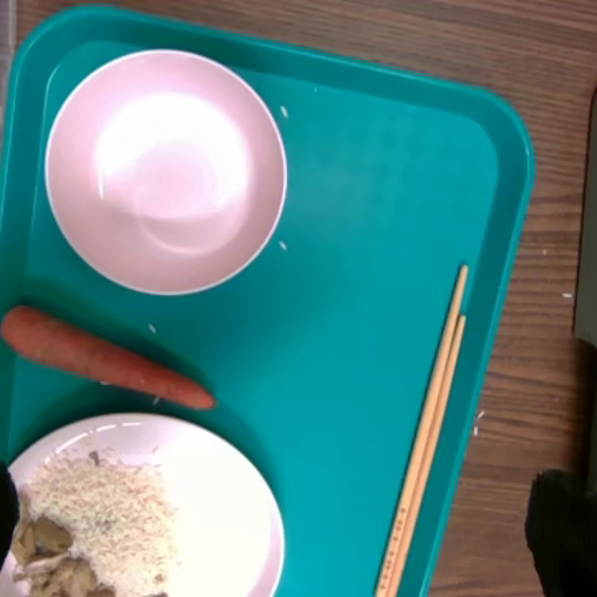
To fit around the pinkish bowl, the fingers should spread 12 cm.
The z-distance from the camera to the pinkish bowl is 31 cm.
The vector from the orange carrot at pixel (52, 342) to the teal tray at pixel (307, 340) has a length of 15 cm.
